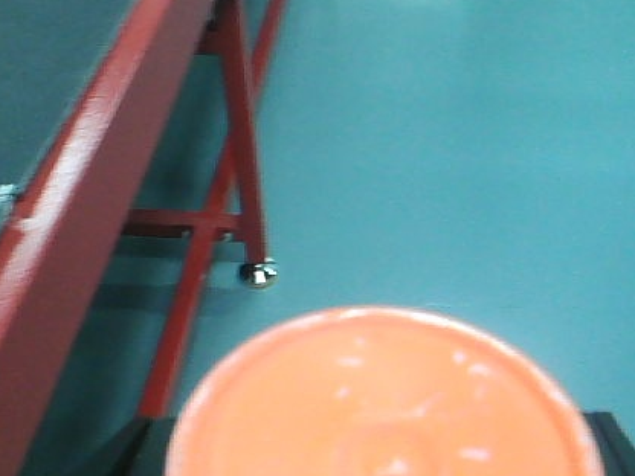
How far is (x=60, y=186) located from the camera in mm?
593

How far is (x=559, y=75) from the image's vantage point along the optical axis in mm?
2009

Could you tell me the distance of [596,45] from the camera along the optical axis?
6.912 feet

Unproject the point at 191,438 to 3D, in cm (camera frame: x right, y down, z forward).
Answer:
(-1.6, 2.5, 9.7)

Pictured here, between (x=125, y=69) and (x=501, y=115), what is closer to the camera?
(x=125, y=69)

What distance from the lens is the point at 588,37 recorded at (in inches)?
83.99

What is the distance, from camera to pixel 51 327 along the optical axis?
22.44 inches

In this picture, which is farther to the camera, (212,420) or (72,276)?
(72,276)

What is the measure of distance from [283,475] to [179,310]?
1355 mm

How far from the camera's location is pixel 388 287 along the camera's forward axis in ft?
4.960

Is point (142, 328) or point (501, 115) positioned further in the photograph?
point (501, 115)

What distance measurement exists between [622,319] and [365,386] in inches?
57.56

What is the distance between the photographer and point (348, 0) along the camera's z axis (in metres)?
2.311

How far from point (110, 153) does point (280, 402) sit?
2.014 ft

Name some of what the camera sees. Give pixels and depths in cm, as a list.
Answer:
- orange cylinder (383,466): 9.4 cm

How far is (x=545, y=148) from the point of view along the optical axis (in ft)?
5.917

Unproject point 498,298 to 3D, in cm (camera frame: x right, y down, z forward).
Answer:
(35.9, 12.0, 148.4)

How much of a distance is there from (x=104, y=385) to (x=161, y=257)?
31.5cm
